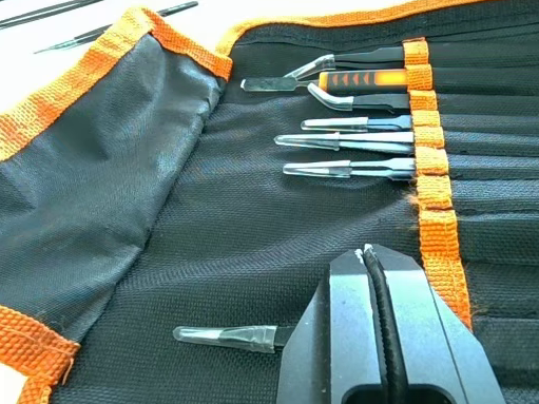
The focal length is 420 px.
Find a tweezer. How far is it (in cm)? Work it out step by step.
Pixel: (399, 169)
Endpoints: (283, 169), (415, 169)
Span in the image = 415 - 283 = 132 px
True span ≈ 4.6 cm
Distance from the camera = focal length × true span / span in the image = 420 × 4.6 / 132 = 14.6 cm
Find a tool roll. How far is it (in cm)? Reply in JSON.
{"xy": [148, 216], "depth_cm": 13.6}
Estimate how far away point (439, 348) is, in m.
0.06
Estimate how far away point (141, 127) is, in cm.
15.8
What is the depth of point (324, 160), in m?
0.15
